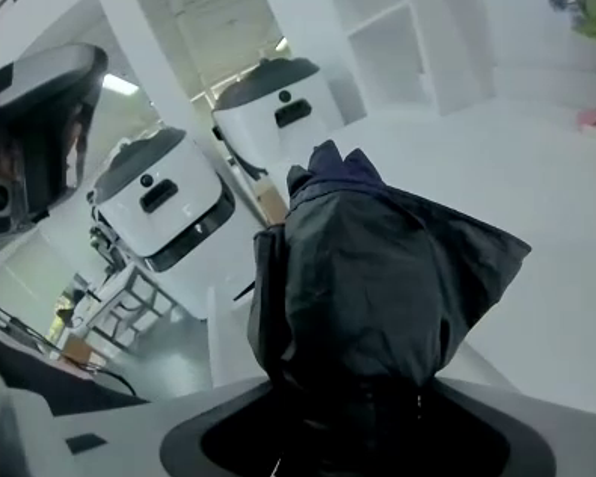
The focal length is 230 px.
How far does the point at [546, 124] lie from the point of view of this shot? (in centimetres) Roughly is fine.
around 22 centimetres
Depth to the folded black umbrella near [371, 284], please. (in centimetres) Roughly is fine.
around 8 centimetres
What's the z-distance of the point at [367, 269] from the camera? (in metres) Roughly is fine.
around 0.08 metres
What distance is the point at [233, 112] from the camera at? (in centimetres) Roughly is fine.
around 93 centimetres
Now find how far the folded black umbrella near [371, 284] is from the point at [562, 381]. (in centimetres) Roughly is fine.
around 12 centimetres
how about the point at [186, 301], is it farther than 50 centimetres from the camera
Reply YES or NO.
YES
